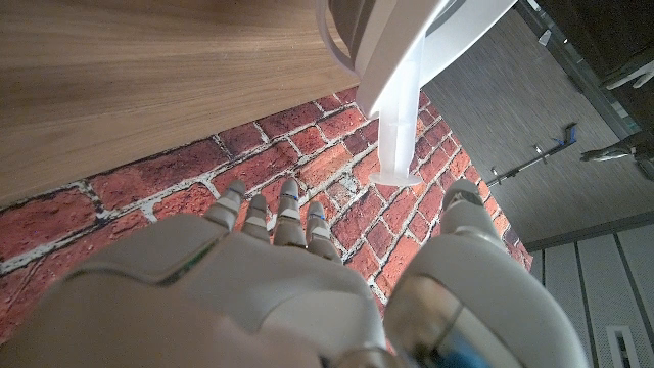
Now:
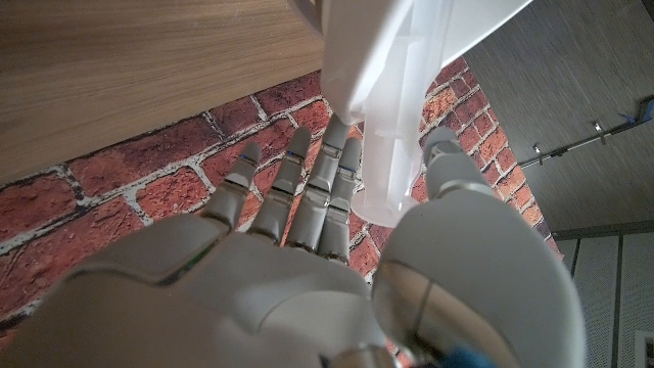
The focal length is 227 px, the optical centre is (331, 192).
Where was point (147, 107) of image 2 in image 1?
[170, 127]
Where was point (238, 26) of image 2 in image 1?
[255, 59]
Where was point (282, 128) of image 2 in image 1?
[283, 149]
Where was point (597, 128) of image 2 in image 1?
[537, 150]
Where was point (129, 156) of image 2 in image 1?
[146, 173]
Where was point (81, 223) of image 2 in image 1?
[100, 235]
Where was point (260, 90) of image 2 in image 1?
[261, 117]
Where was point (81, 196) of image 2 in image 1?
[100, 210]
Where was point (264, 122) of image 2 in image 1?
[266, 144]
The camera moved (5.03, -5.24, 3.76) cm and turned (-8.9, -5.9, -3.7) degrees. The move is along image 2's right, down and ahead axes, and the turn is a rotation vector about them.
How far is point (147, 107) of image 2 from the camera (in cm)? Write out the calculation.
In image 1: (170, 127)
Lens distortion: small, but non-square pixels can throw off triangulation
Depth by eye ≈ 30.7 cm
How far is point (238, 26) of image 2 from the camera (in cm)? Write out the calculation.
In image 1: (255, 59)
Lens distortion: small, but non-square pixels can throw off triangulation
Depth by eye ≈ 28.9 cm
